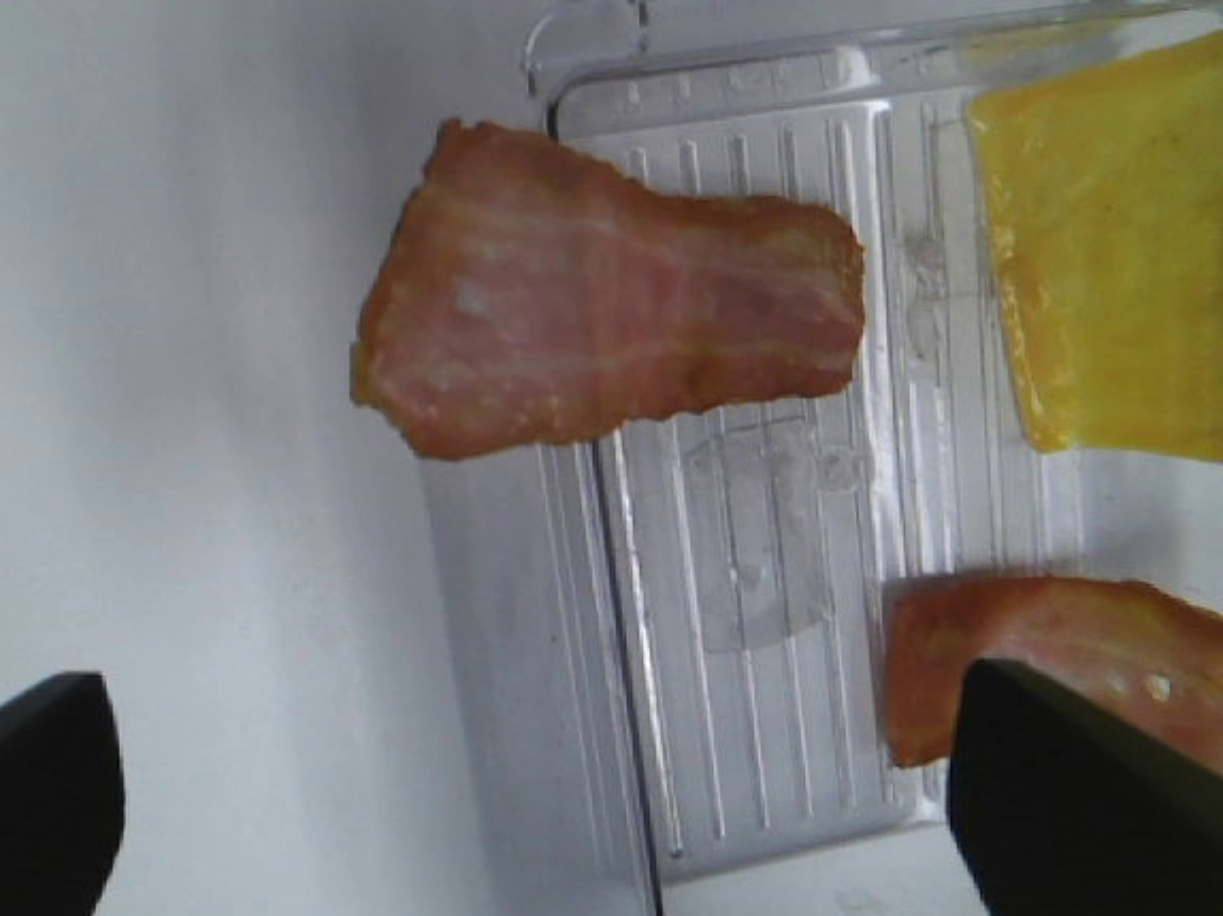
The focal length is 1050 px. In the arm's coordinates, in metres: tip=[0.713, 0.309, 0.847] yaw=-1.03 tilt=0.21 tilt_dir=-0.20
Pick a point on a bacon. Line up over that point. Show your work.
Bacon: at (552, 303)
Going straight down, the gripper lands at: (453, 502)
Offset right in the image ≈ 0.010 m
Offset up in the image ≈ 0.046 m
Image right, in the arm's axes = (cos(yaw), sin(yaw)) = (cos(-1.03), sin(-1.03)) = (0.515, -0.857)
Image up, in the arm's axes = (-sin(yaw), cos(yaw)) = (0.857, 0.515)
Move = offset right × image right + offset up × image up = 0.010 × (0.515, -0.857) + 0.046 × (0.857, 0.515) = (0.045, 0.015) m
Goal = tip + move = (0.713, 0.309) + (0.045, 0.015) = (0.758, 0.324) m
Distance to move = √(0.045² + 0.015²) = 0.047 m
Lined up to begin with (within 0.02 m)? 0.047 ≥ 0.02, so no
